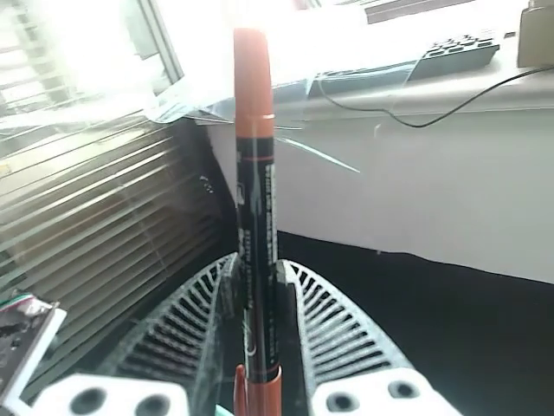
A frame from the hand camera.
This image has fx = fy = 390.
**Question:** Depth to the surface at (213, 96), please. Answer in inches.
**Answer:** ~24 inches

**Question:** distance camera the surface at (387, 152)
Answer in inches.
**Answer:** ~20 inches

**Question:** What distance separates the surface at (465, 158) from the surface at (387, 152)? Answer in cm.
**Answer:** ~10 centimeters

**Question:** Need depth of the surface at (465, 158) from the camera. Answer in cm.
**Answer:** ~45 centimeters

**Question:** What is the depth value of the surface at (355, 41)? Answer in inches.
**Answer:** ~23 inches

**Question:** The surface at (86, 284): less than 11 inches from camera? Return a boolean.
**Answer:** False

